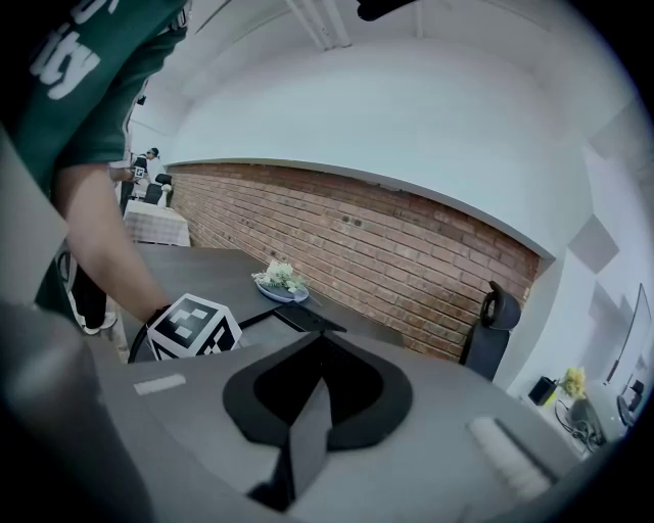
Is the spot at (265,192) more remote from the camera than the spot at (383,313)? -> yes
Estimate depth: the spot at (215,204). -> I'd say 1.350 m.
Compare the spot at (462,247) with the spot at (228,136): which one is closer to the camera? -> I'd say the spot at (462,247).
